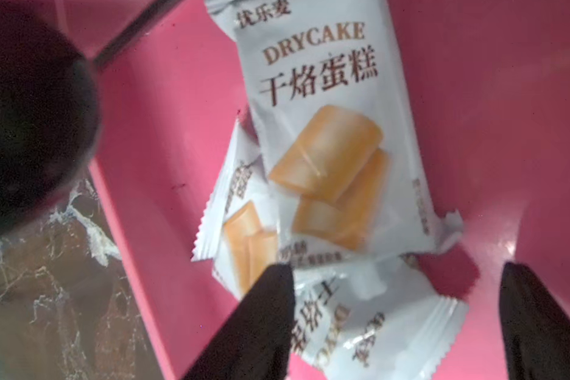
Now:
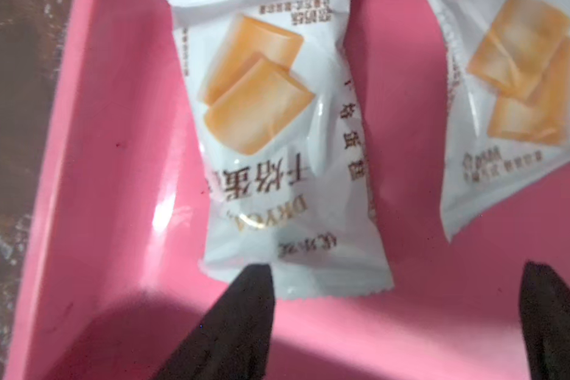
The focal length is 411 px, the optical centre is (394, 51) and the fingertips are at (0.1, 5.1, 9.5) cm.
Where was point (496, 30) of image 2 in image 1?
[304, 141]
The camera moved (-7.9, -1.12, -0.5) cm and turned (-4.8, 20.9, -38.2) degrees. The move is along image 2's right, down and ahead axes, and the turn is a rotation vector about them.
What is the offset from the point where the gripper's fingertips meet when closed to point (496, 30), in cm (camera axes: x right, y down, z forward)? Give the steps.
In image 1: (304, 141)
Lens distortion: small
Corrected for the turn = (304, 141) rotated by (4.8, -20.9, 38.2) degrees = (104, -21)
Disparity in x = 104 - 496 = -392 px
Pixels from centre = 104 - 394 = -290 px
Depth = (focal length * move right - pixels from centre * move ahead) / disparity = (411 * (-7.9) - (-290) * (-0.5)) / (-392) = (-3246.9 - 145) / (-392) = -3391.9 / (-392) = 8.7 cm
Right of the camera = (x - centre x) * depth / focal length = (496 - 394) * 8.7 / 411 = 2.2 cm
Down from the camera = (y - centre y) * depth / focal length = (30 - 51) * 8.7 / 411 = -0.4 cm
From the fingertips = (right, down, depth) - fingertips = (2.2, -0.4, 8.7) - (0.1, 5.1, 9.5) = (2.1, -5.5, -0.8) cm
Between the fingers? no
